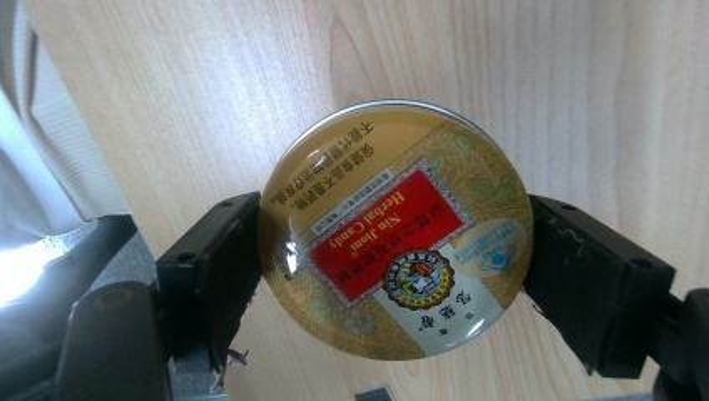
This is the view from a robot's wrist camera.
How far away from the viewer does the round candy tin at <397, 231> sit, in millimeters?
The depth is 84 millimeters.
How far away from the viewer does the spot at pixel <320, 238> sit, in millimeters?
The depth is 86 millimeters.
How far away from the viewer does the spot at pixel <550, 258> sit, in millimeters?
The depth is 85 millimeters.
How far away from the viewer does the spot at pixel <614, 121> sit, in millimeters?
The depth is 159 millimeters.
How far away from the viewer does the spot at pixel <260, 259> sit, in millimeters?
The depth is 92 millimeters.
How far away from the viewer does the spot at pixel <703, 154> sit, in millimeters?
The depth is 163 millimeters.
